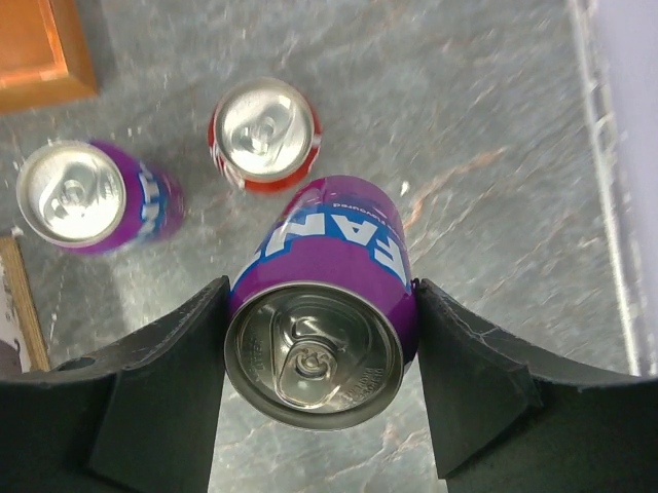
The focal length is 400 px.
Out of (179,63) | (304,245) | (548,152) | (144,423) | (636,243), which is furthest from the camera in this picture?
(636,243)

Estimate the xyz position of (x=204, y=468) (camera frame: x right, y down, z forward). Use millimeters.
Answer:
(-33, 59, 106)

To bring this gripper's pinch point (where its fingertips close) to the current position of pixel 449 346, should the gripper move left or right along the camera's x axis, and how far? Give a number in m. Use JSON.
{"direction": "right", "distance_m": 0.032}

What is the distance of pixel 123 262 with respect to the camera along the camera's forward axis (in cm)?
32.1

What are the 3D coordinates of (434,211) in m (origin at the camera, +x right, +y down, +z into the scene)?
(0.092, -0.032, 0.349)

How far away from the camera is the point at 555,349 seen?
1.211 ft

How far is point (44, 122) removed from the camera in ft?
1.01

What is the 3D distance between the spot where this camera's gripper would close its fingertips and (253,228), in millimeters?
195

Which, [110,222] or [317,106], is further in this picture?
[317,106]

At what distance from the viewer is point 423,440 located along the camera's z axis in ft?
1.18

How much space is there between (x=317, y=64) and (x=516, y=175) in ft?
0.65

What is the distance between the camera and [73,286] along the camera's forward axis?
1.040 ft

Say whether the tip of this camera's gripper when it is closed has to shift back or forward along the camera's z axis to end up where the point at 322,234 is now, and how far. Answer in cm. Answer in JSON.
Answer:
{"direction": "back", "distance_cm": 2.3}

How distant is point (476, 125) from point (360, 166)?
4.33 inches

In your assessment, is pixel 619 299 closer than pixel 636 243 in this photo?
Yes

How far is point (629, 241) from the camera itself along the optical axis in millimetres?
421

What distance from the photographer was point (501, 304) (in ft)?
1.18

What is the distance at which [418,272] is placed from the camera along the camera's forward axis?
1.148 ft

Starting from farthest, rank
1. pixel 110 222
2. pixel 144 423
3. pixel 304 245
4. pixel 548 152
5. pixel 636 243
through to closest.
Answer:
pixel 636 243
pixel 548 152
pixel 110 222
pixel 304 245
pixel 144 423

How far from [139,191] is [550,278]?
34.5 cm

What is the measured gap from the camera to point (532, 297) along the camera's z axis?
1.194ft

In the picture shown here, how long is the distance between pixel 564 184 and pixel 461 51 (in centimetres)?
15.1

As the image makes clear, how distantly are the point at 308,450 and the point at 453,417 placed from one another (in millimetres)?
287

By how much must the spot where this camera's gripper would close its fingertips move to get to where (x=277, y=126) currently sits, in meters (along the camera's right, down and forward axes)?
(-0.026, -0.083, 0.069)

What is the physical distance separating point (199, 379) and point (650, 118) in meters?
0.47

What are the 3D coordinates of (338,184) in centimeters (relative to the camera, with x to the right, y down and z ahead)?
(0.4, -2.8, 18.0)

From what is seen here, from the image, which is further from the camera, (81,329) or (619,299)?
(619,299)
